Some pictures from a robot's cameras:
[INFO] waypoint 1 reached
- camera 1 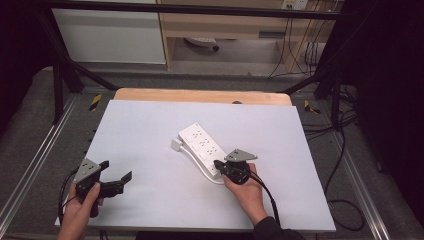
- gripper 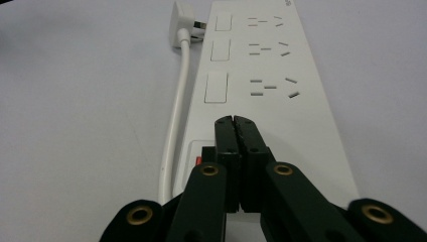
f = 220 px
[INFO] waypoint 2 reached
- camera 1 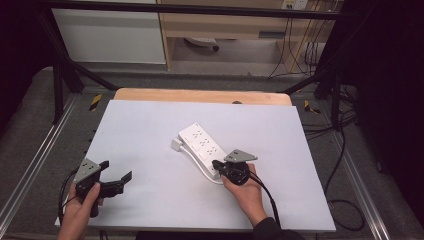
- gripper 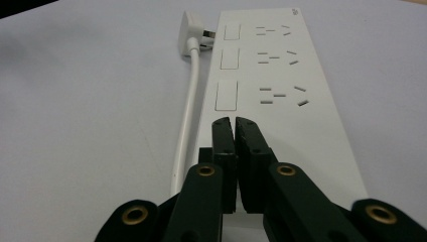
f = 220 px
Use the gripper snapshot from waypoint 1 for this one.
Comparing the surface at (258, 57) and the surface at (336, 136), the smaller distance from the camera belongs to the surface at (336, 136).
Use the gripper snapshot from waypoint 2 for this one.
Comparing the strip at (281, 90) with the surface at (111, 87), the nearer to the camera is the strip at (281, 90).
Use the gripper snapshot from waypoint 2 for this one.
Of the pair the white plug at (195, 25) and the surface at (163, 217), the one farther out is the white plug at (195, 25).
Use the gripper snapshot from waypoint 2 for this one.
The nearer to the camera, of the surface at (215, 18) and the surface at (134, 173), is the surface at (134, 173).
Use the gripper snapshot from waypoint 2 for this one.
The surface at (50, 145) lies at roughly 16.7 cm from the camera.
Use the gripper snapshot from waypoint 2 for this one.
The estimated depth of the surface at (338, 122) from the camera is 12.8 cm.
